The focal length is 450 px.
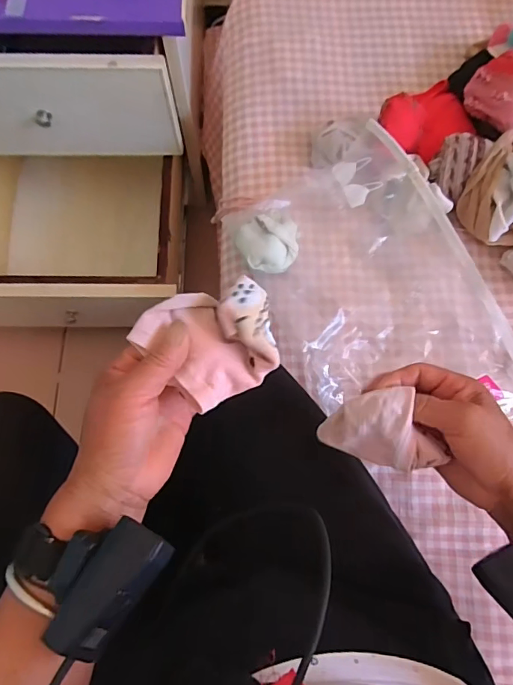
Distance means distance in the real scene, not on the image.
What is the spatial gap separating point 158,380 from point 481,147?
0.461 m

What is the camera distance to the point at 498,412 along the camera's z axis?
32.2 centimetres

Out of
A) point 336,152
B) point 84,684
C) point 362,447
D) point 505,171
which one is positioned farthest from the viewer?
point 336,152

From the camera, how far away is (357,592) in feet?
1.200

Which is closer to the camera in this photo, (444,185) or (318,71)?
(444,185)

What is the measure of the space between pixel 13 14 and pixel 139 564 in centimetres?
60.5

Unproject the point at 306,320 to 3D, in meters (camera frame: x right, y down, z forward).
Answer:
(0.060, -0.026, 0.528)

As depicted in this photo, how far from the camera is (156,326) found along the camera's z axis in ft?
0.995

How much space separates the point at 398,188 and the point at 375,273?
0.105 m

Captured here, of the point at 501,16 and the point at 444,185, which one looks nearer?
the point at 444,185

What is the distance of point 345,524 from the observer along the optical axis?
1.273ft

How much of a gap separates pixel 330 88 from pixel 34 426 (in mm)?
563

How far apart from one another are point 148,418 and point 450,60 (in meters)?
0.653

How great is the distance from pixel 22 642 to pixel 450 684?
11.31 inches

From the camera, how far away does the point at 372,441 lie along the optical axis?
0.341 meters

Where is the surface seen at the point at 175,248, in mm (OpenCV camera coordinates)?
(-130, -150, 720)

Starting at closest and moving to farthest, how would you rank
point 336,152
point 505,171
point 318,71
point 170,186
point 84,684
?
point 84,684 < point 505,171 < point 336,152 < point 318,71 < point 170,186

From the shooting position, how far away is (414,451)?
336 mm

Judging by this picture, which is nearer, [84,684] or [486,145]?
[84,684]

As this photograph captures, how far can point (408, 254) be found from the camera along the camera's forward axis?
556 mm

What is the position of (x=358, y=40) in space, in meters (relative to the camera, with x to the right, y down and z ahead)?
(0.144, -0.425, 0.635)

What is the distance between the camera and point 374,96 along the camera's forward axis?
2.032 ft

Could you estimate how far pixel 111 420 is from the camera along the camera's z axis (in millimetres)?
280
